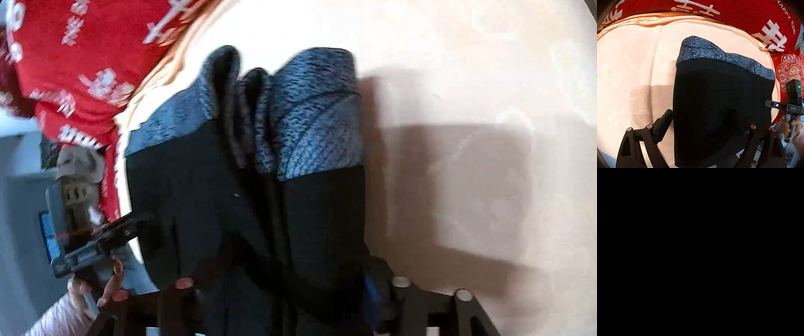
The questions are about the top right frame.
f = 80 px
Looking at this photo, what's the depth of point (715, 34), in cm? 21.0 cm.
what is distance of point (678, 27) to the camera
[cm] 18.4 cm.
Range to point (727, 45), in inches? 8.6 in.
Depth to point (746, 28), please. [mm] 227 mm.
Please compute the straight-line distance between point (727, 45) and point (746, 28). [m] 0.165 m.
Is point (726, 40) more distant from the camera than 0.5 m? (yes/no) No.
